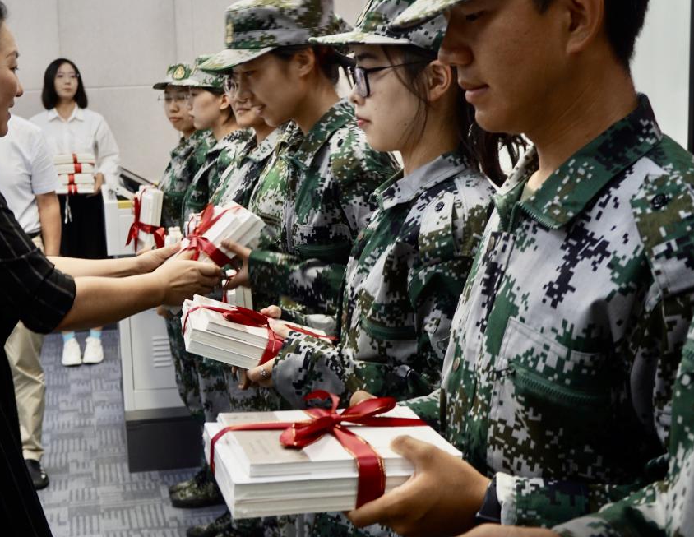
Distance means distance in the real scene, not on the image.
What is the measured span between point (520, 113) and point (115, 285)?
1064 mm

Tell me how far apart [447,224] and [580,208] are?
54 centimetres

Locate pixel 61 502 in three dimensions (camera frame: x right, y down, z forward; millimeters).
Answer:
(-1139, 931, 3967)

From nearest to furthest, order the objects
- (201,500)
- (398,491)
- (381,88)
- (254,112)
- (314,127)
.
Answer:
1. (398,491)
2. (381,88)
3. (314,127)
4. (254,112)
5. (201,500)

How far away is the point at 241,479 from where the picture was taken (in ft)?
3.72

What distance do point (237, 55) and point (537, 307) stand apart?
1743mm

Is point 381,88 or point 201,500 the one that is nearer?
point 381,88

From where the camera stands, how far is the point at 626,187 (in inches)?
44.1

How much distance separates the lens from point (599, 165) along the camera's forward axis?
1145mm

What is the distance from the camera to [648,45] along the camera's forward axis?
2.75m

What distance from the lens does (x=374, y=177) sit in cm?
238

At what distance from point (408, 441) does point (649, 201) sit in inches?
15.0

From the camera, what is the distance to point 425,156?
186cm

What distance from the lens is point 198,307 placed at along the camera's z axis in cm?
213

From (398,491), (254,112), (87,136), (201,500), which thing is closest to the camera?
(398,491)

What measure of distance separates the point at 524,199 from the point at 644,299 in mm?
216

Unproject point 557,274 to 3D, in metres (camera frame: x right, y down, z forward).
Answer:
(0.24, 0.01, 1.13)

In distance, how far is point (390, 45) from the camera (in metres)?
1.86

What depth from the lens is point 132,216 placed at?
14.6 feet

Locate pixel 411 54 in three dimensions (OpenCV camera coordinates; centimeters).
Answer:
(12, -40, 185)

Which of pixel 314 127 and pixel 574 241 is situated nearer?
pixel 574 241

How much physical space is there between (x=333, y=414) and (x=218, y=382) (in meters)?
2.23
